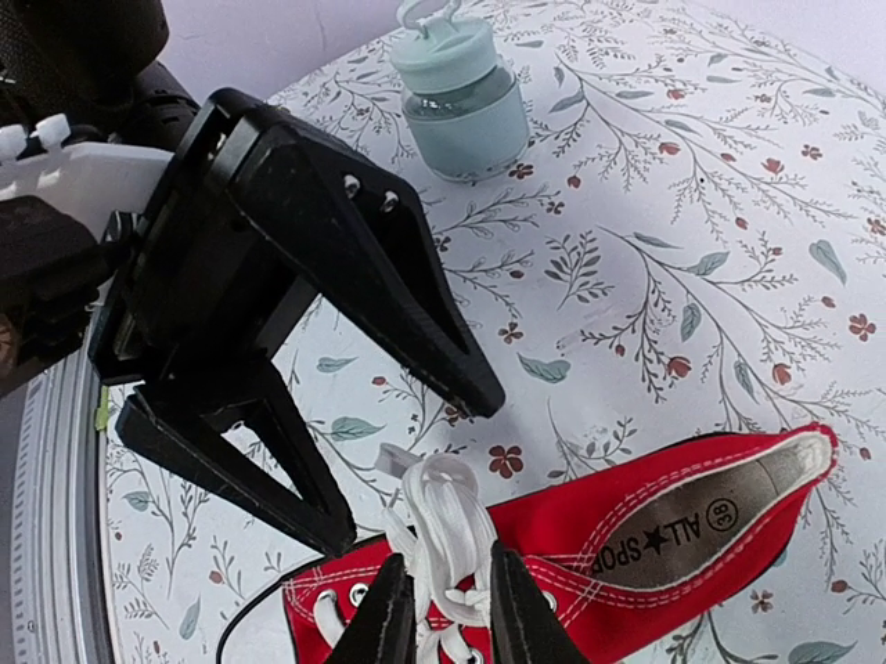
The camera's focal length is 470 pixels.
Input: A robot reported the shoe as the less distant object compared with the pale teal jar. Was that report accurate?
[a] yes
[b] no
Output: [a] yes
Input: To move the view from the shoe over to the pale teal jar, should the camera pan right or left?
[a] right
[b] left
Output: [b] left
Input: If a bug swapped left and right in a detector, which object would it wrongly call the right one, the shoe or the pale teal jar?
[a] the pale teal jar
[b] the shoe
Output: [a] the pale teal jar
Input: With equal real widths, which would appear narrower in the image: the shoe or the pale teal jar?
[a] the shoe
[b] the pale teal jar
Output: [b] the pale teal jar
